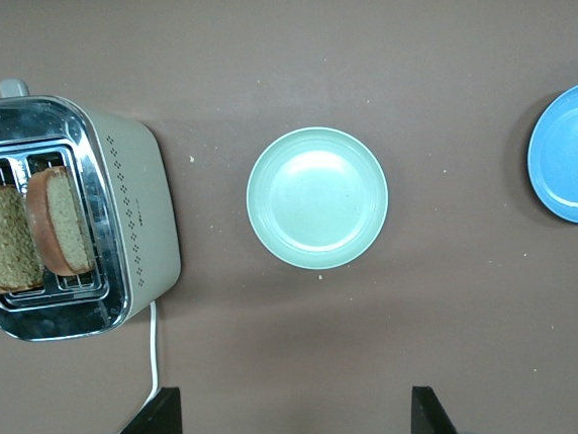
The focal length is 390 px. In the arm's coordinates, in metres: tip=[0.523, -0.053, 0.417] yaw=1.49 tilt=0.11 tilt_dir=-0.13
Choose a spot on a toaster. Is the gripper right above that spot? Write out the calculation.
Toaster: pixel (109, 152)
Where the gripper would land: (317, 232)
Error right in the picture ~ -0.212 m
Error up in the picture ~ 0.113 m
Picture right, in the arm's axes = (cos(yaw), sin(yaw)) = (cos(1.49), sin(1.49)) = (0.081, 0.997)
Picture up, in the arm's axes = (-sin(yaw), cos(yaw)) = (-0.997, 0.081)
Move = error right * picture right + error up * picture up = -0.212 * (0.081, 0.997) + 0.113 * (-0.997, 0.081) = (-0.130, -0.202) m
Target = tip + move = (0.523, -0.053) + (-0.130, -0.202) = (0.393, -0.255) m
Length of the move = sqrt((-0.130)**2 + (-0.202)**2) = 0.240 m
Lined up (within 0.02 m)? 0.240 >= 0.02, so no
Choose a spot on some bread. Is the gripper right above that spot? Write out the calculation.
Bread: pixel (55, 218)
Where the gripper would land: (317, 232)
Error right in the picture ~ -0.235 m
Error up in the picture ~ 0.053 m
Picture right, in the arm's axes = (cos(yaw), sin(yaw)) = (cos(1.49), sin(1.49)) = (0.081, 0.997)
Picture up, in the arm's axes = (-sin(yaw), cos(yaw)) = (-0.997, 0.081)
Move = error right * picture right + error up * picture up = -0.235 * (0.081, 0.997) + 0.053 * (-0.997, 0.081) = (-0.072, -0.230) m
Target = tip + move = (0.523, -0.053) + (-0.072, -0.230) = (0.451, -0.283) m
Length of the move = sqrt((-0.072)**2 + (-0.230)**2) = 0.241 m
Lined up (within 0.02 m)? 0.241 >= 0.02, so no
